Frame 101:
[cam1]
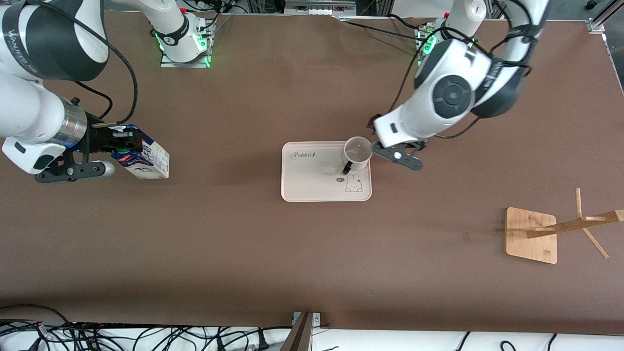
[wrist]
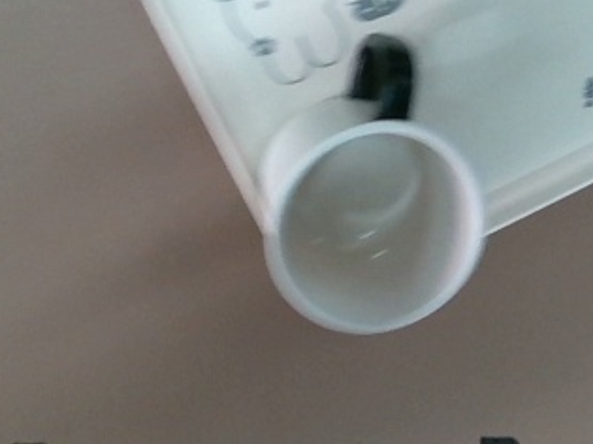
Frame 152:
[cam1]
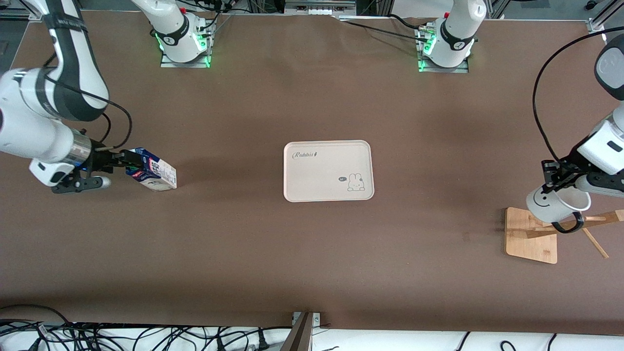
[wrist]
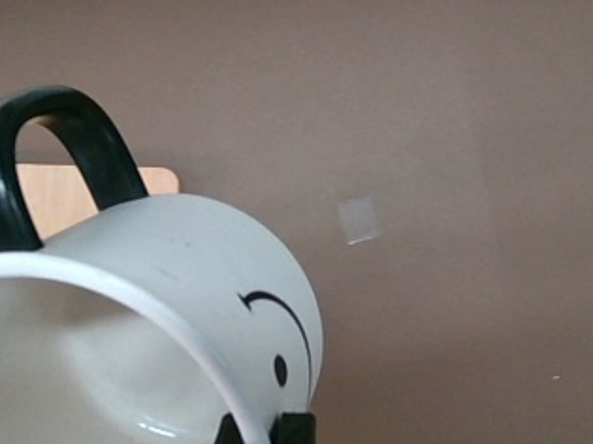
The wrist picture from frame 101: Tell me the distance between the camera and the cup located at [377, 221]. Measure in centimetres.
I'd estimate 39.6 cm.

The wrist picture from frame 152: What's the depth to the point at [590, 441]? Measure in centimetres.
49.9 cm, roughly.

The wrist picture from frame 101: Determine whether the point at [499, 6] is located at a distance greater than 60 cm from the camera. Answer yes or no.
No

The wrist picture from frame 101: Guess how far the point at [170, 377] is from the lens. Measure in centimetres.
The point at [170, 377] sits about 41.8 cm away.

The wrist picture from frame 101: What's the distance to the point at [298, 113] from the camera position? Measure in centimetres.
It's about 37.4 cm away.

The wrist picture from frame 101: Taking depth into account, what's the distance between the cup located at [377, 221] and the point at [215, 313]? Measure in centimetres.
~10.3 cm

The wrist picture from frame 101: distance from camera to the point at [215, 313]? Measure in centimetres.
Looks like 40.9 cm.

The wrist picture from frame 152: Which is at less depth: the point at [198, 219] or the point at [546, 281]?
The point at [198, 219] is closer to the camera.

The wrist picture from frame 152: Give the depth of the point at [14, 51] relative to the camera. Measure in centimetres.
53.0 cm, roughly.

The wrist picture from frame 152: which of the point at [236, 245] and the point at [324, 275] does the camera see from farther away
The farther one is the point at [324, 275].

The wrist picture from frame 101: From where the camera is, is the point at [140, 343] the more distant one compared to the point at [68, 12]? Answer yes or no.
Yes

